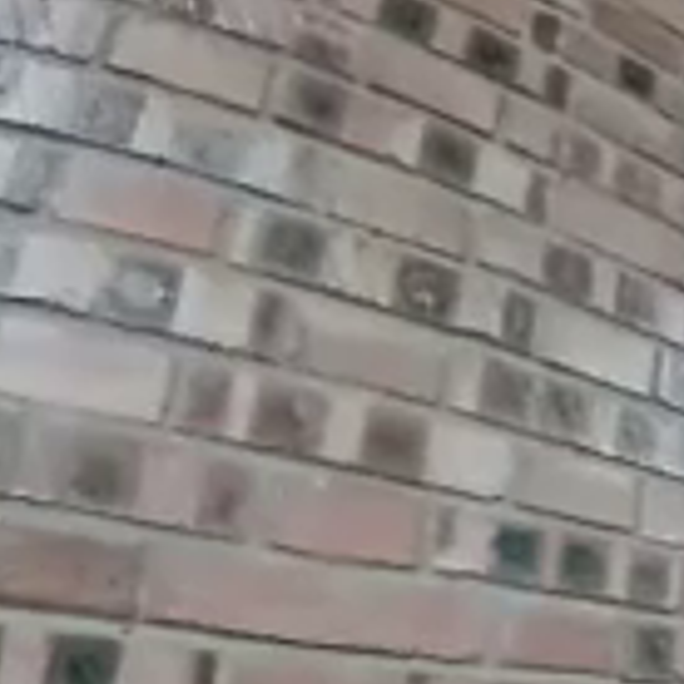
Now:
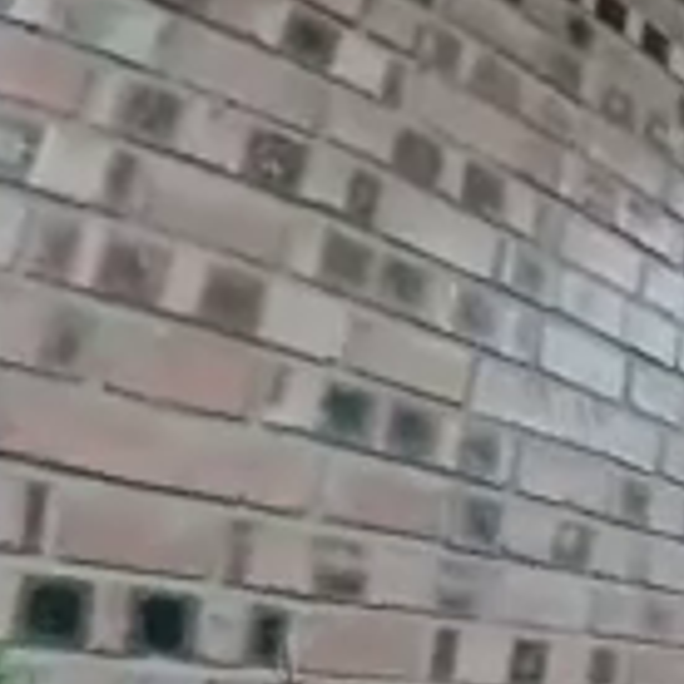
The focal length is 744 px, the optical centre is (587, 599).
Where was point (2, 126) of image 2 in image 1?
[135, 269]
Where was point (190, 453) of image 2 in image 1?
[360, 607]
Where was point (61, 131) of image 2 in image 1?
[200, 272]
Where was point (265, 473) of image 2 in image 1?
[437, 621]
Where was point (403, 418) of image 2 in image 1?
[573, 551]
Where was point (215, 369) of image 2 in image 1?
[380, 516]
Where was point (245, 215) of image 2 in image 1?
[400, 350]
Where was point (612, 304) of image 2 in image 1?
out of view
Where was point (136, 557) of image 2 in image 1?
out of view
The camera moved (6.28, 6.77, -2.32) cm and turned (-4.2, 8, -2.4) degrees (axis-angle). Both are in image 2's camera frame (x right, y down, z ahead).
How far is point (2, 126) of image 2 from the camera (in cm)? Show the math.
Same point in image 1: (135, 269)
Lens distortion: too large to triangulate
Estimated depth ≈ 37.9 cm
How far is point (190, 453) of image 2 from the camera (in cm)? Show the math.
Same point in image 1: (360, 607)
Lens distortion: too large to triangulate
Estimated depth ≈ 49.7 cm
